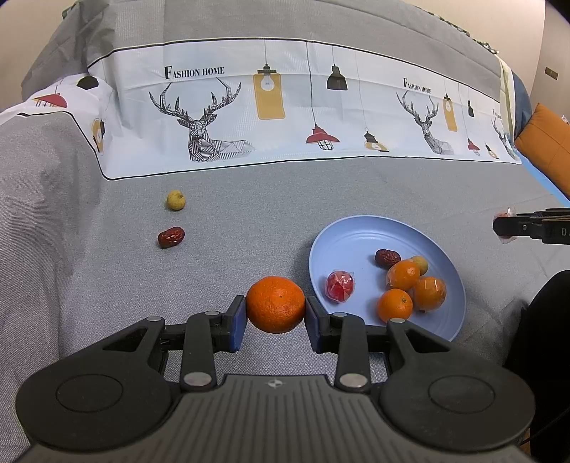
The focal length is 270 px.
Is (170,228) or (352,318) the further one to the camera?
(170,228)

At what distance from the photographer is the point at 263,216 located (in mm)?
361

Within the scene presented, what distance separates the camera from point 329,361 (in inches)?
8.76

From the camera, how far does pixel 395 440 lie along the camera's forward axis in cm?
3.7

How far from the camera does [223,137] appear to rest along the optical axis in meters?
0.489

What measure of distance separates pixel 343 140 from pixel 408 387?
57.3cm

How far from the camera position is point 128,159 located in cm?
41.6

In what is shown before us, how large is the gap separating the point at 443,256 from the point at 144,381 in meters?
0.356

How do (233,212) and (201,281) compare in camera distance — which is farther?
(233,212)

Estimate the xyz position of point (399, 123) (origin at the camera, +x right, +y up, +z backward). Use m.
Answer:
(0.330, 0.310, -0.614)

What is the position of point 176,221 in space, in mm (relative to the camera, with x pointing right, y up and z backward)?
(-134, 22, -334)

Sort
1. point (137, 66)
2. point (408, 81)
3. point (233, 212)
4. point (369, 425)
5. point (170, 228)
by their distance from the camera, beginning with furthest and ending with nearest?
point (408, 81), point (137, 66), point (233, 212), point (170, 228), point (369, 425)

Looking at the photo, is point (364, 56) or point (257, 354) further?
point (364, 56)

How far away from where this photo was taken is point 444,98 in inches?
25.66

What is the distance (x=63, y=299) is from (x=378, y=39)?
84.5 centimetres

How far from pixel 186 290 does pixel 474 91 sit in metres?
1.146

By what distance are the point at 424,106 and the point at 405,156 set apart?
9.82 inches

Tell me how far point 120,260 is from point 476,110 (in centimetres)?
117.1

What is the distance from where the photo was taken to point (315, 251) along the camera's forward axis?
0.948ft

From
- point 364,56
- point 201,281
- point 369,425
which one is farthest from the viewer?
point 364,56

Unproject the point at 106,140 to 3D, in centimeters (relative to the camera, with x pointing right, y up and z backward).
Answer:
(-31.4, 18.1, -38.9)

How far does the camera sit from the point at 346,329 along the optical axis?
93 millimetres

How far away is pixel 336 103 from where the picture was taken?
55.2cm
